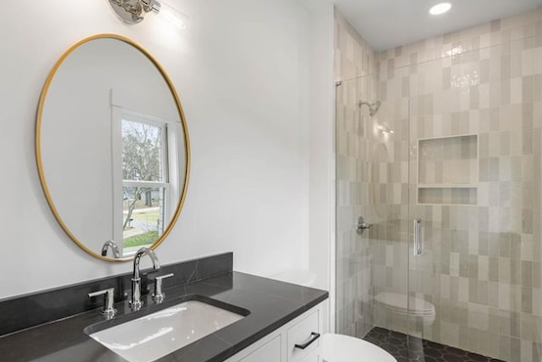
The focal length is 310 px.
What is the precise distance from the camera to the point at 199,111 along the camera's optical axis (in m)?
1.51

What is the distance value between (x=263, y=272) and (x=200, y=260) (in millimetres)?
561

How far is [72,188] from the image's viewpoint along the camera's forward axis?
1025mm

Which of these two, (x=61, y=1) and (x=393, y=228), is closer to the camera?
(x=61, y=1)

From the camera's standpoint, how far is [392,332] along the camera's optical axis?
2.36 meters

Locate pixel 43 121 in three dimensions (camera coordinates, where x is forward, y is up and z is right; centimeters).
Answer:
(96, 19, -72)

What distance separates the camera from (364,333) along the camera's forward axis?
8.13ft

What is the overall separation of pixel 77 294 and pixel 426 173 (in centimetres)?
229

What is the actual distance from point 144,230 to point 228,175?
0.57 meters

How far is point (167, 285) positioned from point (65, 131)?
2.31 ft

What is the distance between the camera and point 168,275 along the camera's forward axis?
4.21 ft

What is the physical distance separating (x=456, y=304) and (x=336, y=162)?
1.35 metres

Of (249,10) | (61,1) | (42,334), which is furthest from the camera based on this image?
(249,10)

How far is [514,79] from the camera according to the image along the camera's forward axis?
7.26ft

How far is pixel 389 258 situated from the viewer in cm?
242

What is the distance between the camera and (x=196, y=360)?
2.45 feet

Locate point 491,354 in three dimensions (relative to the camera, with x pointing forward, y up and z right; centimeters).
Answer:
(227, -122, 155)

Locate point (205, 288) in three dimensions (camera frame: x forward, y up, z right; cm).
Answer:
(132, -46, -28)

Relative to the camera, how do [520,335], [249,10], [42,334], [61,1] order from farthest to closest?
[520,335]
[249,10]
[61,1]
[42,334]

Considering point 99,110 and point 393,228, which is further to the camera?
point 393,228

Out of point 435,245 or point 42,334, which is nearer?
point 42,334

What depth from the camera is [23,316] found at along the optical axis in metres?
0.87

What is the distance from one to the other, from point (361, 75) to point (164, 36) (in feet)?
6.40
